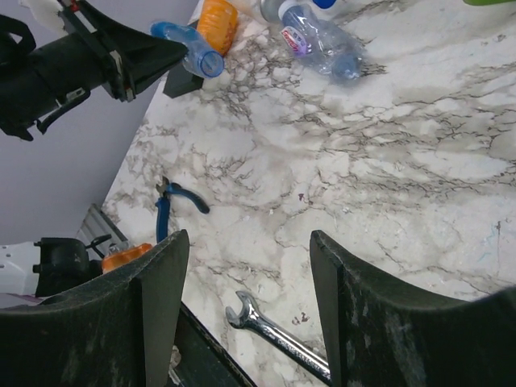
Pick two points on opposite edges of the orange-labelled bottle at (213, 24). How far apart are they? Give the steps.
Real size ~ 6.7 cm
Opposite edges: (199, 20), (236, 31)
Size in the image = sqrt((236 - 199)**2 + (31 - 20)**2) = 39 px
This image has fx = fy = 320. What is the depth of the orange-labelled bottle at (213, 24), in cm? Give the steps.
Distance from the camera = focal length * real size / size in the image = 320 * 6.7 / 39 = 55.0 cm
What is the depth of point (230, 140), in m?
0.50
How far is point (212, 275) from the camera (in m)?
0.44
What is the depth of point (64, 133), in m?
0.69
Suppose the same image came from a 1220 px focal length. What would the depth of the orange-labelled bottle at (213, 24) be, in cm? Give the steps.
Distance from the camera = focal length * real size / size in the image = 1220 * 6.7 / 39 = 209.6 cm
